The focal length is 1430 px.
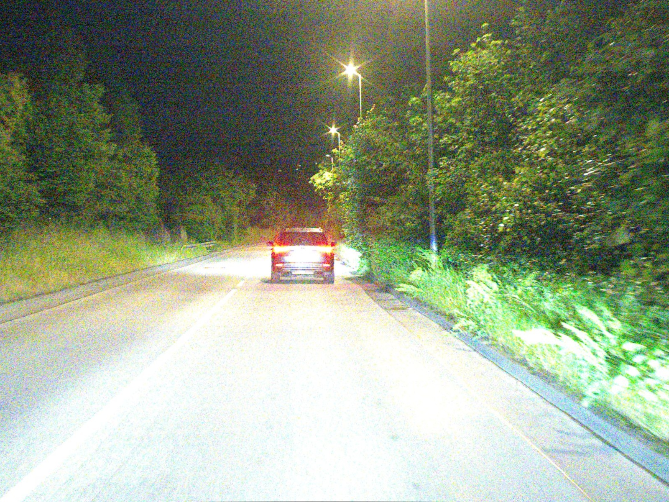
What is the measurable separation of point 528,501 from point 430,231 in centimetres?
2221

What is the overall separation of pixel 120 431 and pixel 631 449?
380 centimetres

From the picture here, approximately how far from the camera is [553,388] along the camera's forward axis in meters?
13.0

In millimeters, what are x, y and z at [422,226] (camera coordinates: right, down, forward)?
(1850, -513, 30089)

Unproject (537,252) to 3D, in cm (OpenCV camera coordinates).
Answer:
(270, 2, 1919)

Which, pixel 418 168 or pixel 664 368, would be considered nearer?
pixel 664 368

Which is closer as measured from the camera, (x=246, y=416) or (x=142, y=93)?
(x=246, y=416)

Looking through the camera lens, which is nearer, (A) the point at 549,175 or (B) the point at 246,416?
(B) the point at 246,416

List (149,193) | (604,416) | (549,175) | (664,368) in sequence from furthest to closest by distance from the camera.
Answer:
(149,193) → (549,175) → (604,416) → (664,368)

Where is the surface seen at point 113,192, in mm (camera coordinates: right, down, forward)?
(-7577, -2001, 48877)

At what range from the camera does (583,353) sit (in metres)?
11.1

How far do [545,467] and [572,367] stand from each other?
1.75m

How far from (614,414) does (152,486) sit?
155 inches

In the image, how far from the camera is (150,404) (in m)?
12.3

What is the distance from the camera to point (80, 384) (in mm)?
13994

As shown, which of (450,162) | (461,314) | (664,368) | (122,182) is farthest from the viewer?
(122,182)

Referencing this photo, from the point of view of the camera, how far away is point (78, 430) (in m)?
10.9

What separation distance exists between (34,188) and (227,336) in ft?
53.6

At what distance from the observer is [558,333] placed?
1388cm

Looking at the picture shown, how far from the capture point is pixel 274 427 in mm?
11200

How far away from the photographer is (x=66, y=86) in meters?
40.0

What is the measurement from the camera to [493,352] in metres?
17.1

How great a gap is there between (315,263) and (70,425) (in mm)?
28246
